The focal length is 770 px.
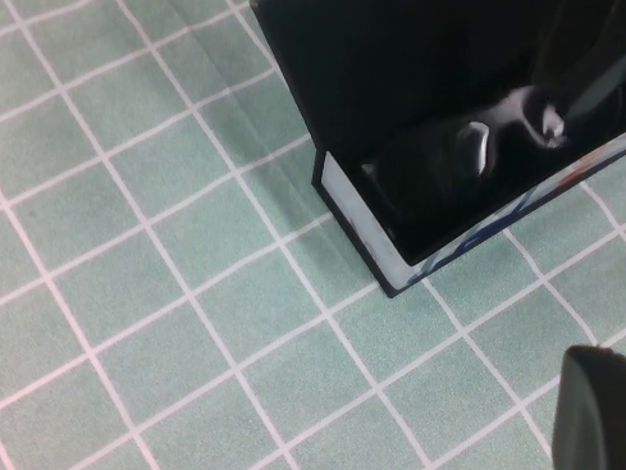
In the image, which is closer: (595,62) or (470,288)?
(595,62)

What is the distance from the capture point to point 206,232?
1.146ft

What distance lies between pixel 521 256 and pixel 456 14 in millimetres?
111

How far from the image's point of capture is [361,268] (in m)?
0.346

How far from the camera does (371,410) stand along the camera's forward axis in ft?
1.063

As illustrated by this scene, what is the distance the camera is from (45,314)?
0.334 metres

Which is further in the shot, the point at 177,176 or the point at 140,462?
the point at 177,176

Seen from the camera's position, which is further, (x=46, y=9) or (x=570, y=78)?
(x=46, y=9)

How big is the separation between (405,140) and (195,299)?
0.373ft

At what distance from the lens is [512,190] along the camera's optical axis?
0.324m

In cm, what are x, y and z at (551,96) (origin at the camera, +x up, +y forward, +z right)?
(5.9, 32.9, 10.1)

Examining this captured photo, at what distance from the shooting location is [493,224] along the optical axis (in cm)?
33.8

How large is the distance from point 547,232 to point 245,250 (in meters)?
0.139

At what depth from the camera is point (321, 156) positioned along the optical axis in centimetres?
32.7

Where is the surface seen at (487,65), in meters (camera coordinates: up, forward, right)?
(0.072, 0.329, 0.074)

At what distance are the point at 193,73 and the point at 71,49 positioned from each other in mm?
60

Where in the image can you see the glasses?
(470, 154)

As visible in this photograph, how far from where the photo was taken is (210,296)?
0.339 m
